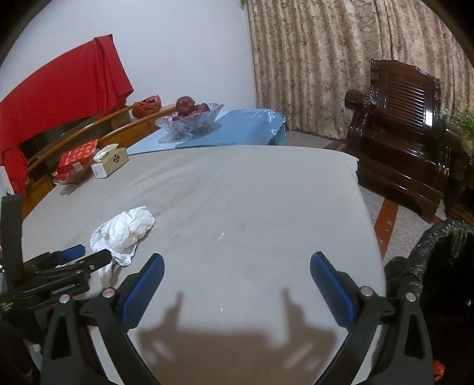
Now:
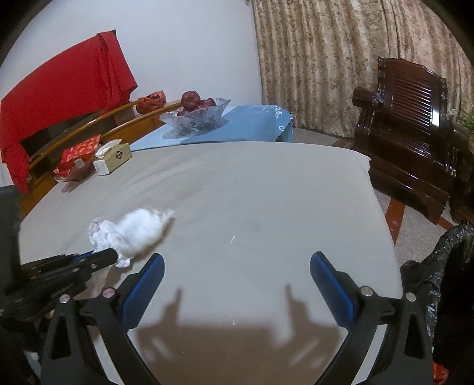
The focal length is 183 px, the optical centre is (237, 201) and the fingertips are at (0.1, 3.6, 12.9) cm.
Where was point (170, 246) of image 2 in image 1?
[167, 244]
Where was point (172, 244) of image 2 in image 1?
[169, 242]
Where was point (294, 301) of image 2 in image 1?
[291, 303]
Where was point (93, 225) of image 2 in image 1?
[93, 226]
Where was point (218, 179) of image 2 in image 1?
[211, 182]
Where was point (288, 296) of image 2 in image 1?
[286, 298]
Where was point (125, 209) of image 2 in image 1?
[124, 210]
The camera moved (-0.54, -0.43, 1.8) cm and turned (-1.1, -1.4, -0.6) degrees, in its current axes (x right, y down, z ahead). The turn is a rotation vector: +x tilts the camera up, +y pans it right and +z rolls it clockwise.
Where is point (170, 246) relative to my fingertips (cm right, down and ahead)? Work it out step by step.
In image 1: (167, 244)
Lens distortion: small
Without the rotation = (167, 244) rotated by (1.1, 1.4, 0.6) degrees = (172, 239)
Parallax in y = 239 - 246 = -7 px, too small to triangulate
Estimated depth ≈ 21.1 cm
Right of the camera ≈ -8.3 cm
Down from the camera ≈ 5.6 cm
Offset = (right, down, depth) - fingertips = (-8.3, 5.6, 21.1) - (0.1, 3.6, 12.9) = (-8.4, 2.0, 8.2) cm
If I closed now, would that point be between the fingertips? no
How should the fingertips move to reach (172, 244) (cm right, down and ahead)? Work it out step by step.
In image 1: (169, 242)
Lens distortion: small
Without the rotation = (169, 242) rotated by (1.1, 1.4, 0.6) degrees = (174, 237)
Parallax in y = 237 - 244 = -7 px, too small to triangulate
Estimated depth ≈ 21.2 cm
Right of the camera ≈ -8.1 cm
Down from the camera ≈ 5.4 cm
Offset = (right, down, depth) - fingertips = (-8.1, 5.4, 21.2) - (0.1, 3.6, 12.9) = (-8.2, 1.8, 8.3) cm
If I closed now, would that point be between the fingertips? no
